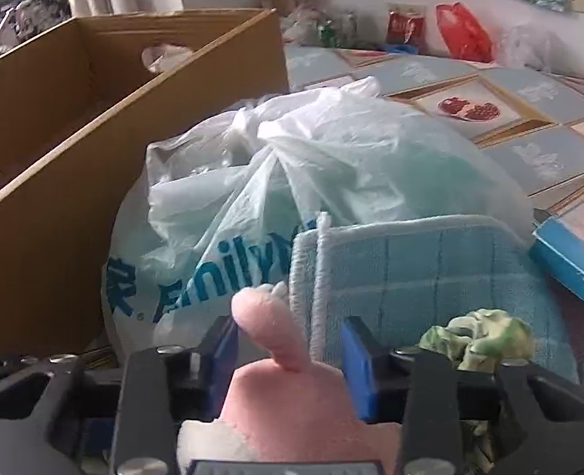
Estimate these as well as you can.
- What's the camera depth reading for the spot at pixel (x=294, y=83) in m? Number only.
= 0.590
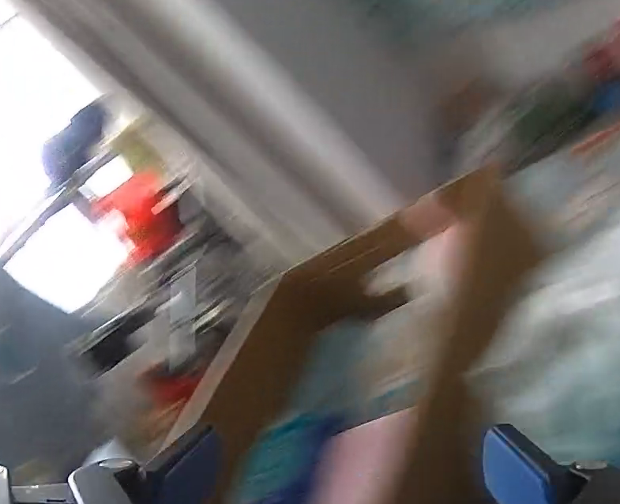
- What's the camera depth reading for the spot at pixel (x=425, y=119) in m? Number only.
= 1.971
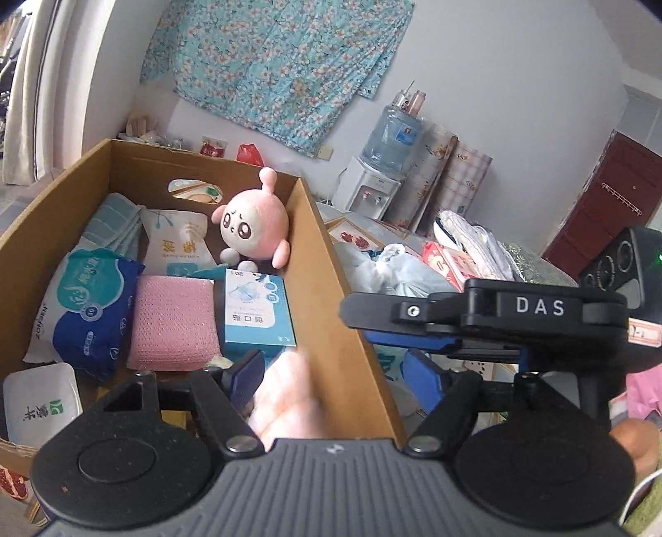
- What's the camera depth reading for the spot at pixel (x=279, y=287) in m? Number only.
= 0.335
